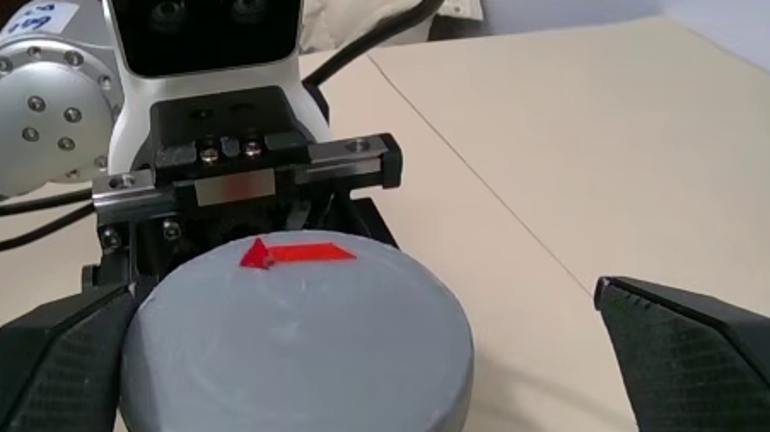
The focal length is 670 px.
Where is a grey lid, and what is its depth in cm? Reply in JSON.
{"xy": [297, 391], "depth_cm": 8.2}
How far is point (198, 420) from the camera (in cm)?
7.9
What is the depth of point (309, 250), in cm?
10.4
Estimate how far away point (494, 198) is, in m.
0.480
